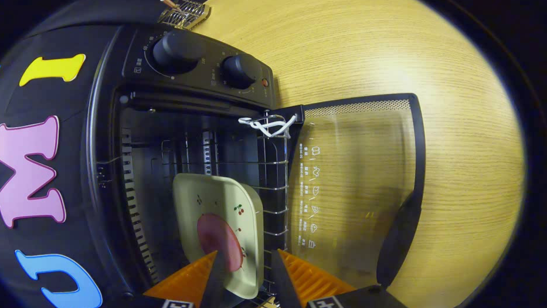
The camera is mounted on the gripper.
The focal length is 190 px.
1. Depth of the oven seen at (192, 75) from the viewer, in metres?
Estimated at 0.120 m.
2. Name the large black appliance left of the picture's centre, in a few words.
a toaster oven
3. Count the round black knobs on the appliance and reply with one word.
Two
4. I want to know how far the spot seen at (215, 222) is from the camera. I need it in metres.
Around 0.176 m.
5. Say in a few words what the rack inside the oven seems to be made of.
metal wire
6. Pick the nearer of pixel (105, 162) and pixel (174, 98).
pixel (105, 162)
